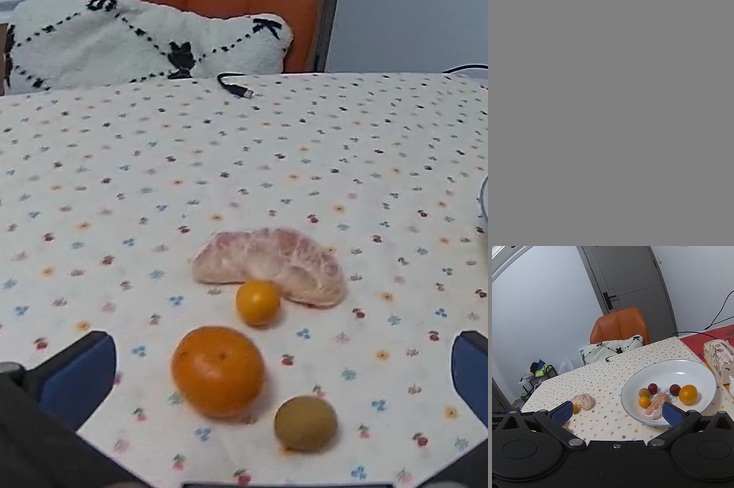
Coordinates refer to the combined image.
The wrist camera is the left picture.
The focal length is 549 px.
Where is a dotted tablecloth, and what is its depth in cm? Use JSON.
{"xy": [13, 202], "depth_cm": 34.7}
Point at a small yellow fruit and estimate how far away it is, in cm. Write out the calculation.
Location: (257, 303)
Edges: (258, 279), (258, 328)
Size in the image = 328 - 279 = 49 px
True size ≈ 2.6 cm
Depth = focal length * true size / size in the image = 549 * 2.6 / 49 = 29.1 cm
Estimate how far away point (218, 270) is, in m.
0.31
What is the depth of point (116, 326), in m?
0.28
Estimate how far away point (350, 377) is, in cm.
27.3
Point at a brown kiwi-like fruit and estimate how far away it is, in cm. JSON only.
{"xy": [305, 423], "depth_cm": 22.5}
